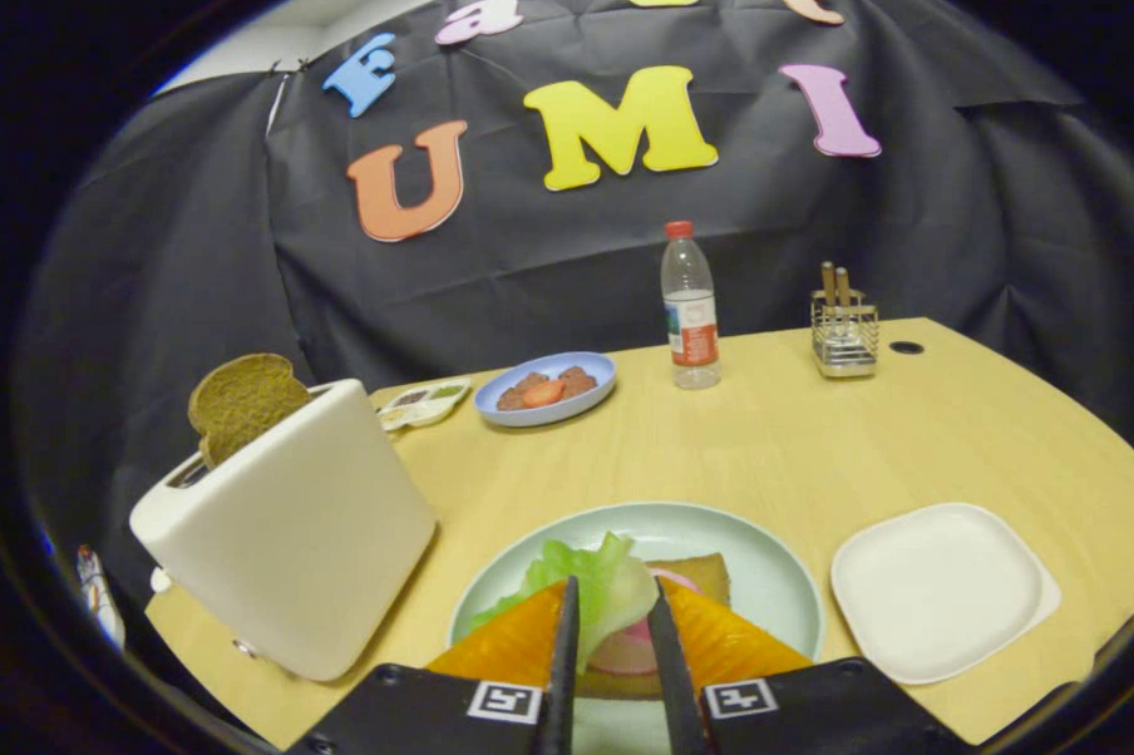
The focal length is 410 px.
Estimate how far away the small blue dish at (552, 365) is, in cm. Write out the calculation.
Actual size ≈ 21.3 cm
Opposite edges: (479, 412), (615, 367)
Size in the image = √((615 - 479)² + (412 - 367)²) = 143 px
Depth = focal length × actual size / size in the image = 410 × 21.3 / 143 = 61.1 cm
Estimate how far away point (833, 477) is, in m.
0.297
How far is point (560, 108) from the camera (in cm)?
61.6
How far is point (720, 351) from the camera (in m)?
0.677
